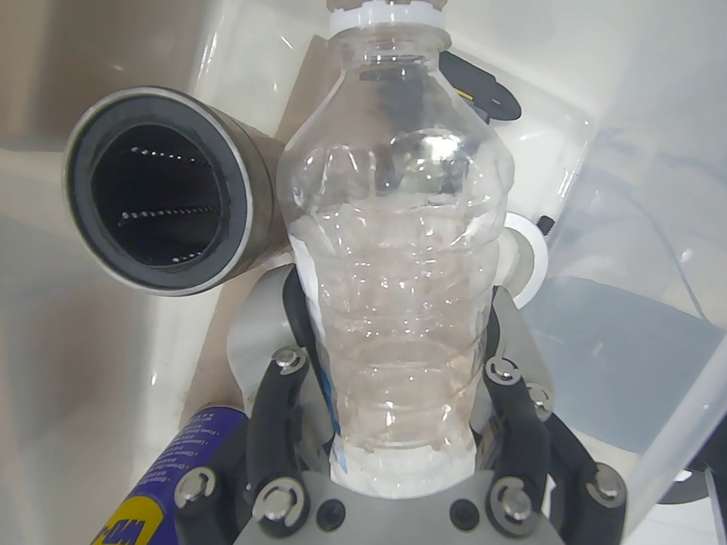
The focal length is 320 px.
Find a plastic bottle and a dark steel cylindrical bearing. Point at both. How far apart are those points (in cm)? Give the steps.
Plastic bottle: at (393, 184), depth ≈ 7.5 cm
Dark steel cylindrical bearing: at (169, 187), depth ≈ 9.0 cm
Difference in the image plane ≈ 6.6 cm
Depth difference = 9.0 − 7.5 = 1.5 cm
Total distance = √(difference in the image plane² + depth difference²) = √(6.6² + 1.5²) = 6.8 cm
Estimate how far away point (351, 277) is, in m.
0.084
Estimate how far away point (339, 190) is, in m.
0.076
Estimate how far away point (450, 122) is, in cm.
7.9
